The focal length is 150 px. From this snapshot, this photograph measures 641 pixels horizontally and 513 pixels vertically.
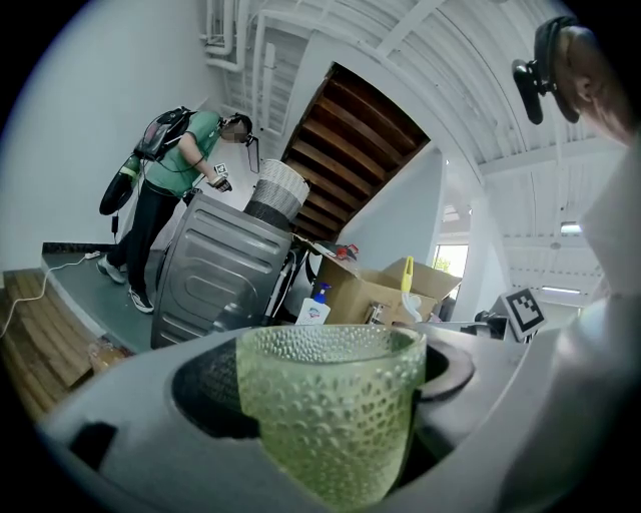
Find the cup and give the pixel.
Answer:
(331, 421)

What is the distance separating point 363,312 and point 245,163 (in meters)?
3.691

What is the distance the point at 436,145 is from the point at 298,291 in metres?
2.180

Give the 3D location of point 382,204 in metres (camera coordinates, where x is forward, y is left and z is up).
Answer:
(1.906, -0.761, 0.646)

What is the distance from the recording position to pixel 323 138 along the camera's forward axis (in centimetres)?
148.2

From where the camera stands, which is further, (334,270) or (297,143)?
(297,143)

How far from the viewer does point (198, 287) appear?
0.541 m

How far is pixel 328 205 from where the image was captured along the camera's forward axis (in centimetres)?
224.3

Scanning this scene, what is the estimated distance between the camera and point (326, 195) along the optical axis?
2155 millimetres

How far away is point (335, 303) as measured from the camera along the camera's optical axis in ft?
2.102

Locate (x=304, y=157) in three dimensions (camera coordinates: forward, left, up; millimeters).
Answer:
(1694, 253, 1189)

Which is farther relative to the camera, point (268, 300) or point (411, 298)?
point (268, 300)

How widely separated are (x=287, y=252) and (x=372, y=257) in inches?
49.85

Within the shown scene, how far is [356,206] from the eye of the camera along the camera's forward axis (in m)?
2.183

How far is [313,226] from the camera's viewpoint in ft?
8.597

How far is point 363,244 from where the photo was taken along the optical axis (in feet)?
6.483

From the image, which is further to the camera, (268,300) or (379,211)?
(379,211)

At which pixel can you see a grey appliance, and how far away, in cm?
(216, 277), 57.4 cm

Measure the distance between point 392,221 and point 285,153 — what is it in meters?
1.518
